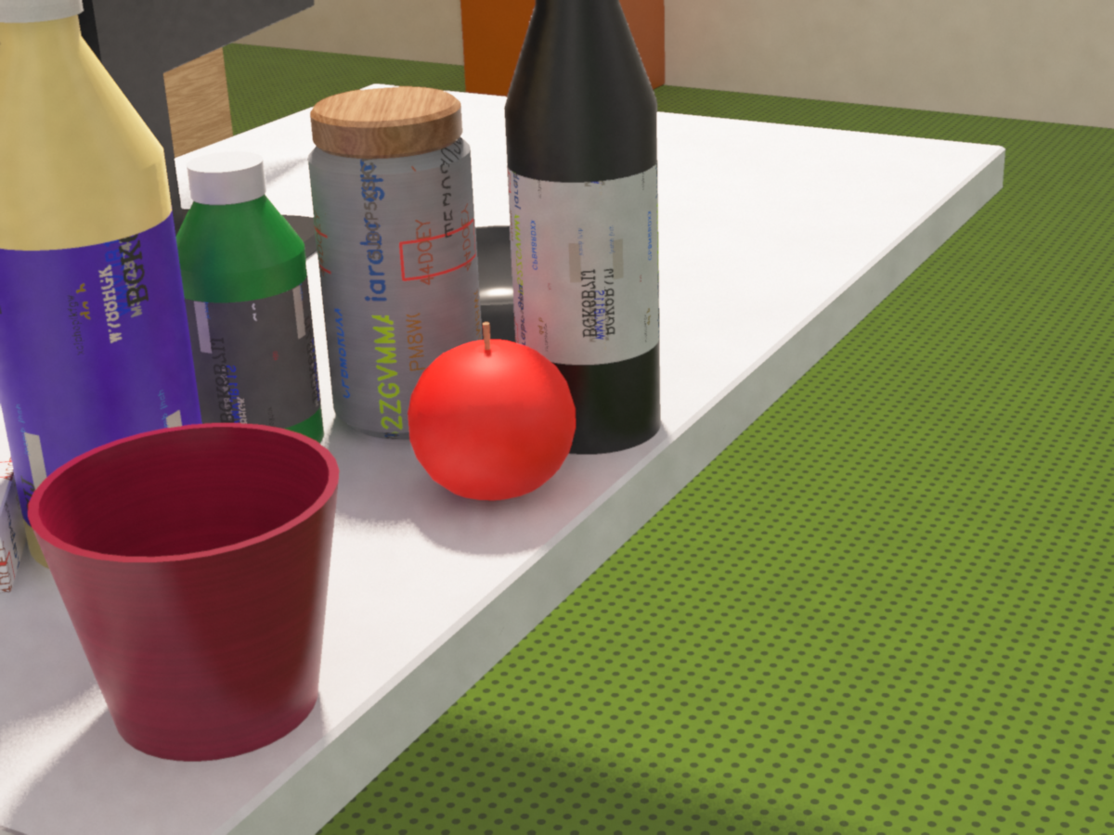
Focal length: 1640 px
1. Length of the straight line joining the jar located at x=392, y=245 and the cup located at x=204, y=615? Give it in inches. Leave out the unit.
9.0
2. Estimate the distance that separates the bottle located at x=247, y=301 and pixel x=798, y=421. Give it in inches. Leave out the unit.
63.0
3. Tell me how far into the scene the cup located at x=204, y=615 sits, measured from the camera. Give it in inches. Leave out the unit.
18.0
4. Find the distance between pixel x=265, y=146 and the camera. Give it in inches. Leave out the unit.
44.8
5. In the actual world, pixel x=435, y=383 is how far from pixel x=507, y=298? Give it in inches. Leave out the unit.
8.8
